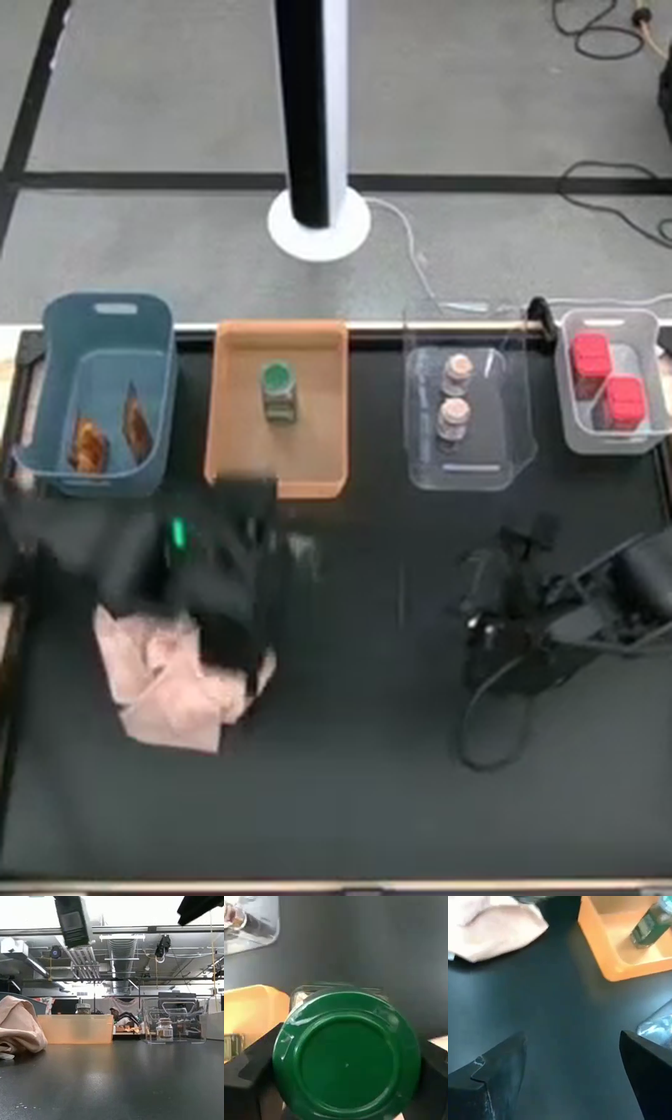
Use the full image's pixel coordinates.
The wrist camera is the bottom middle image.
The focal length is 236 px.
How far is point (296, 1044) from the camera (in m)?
0.070
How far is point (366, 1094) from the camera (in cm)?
7.0
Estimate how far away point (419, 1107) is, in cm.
7.1
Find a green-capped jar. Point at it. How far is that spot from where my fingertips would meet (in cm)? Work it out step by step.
Where the fingertips would meet: pixel (337, 1032), depth ≈ 11.0 cm
Green-capped jar: pixel (346, 1062), depth ≈ 7.0 cm
Ahead = object depth - fingertip depth = 7.0 - 11.0 = -4.0 cm
Right of the fingertips ≈ -0.1 cm
Down from the fingertips ≈ 0.2 cm
Straight-line distance = √(ahead² + right² + down²) = √((-4.0)² + (-0.1)² + 0.2²) = 4.0 cm
